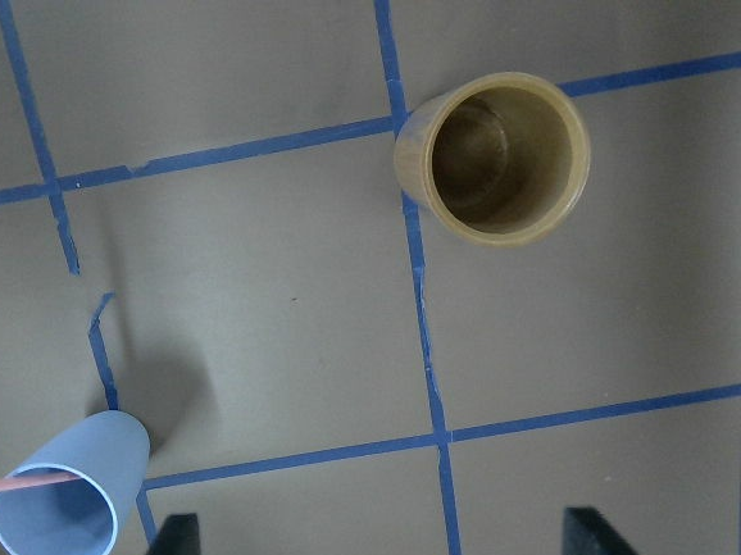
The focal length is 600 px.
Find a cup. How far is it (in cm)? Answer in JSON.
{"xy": [491, 154], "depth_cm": 39.5}
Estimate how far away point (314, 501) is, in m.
0.480
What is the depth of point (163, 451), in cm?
46.9
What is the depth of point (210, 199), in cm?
41.5
